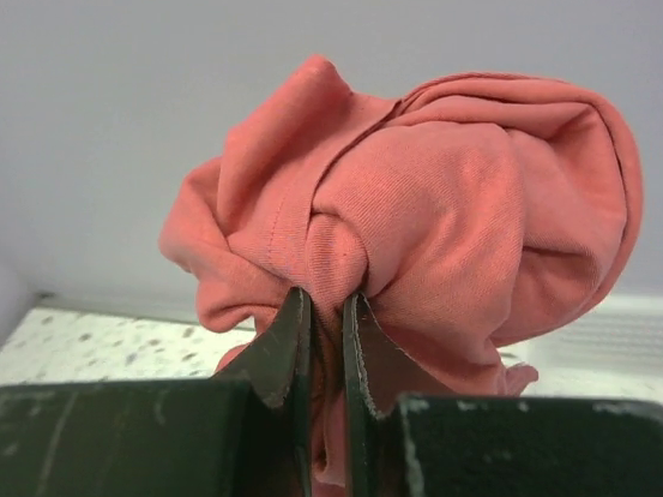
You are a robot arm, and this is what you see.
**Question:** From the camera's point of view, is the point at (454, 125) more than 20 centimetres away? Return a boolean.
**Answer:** false

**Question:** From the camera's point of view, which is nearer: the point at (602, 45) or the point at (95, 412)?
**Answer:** The point at (95, 412) is the nearer one.

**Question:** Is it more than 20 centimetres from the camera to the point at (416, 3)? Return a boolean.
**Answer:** true

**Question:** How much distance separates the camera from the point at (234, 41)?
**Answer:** The camera is 40.2 centimetres from the point at (234, 41).

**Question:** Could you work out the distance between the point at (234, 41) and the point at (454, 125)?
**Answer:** Somewhere around 32.4 centimetres.

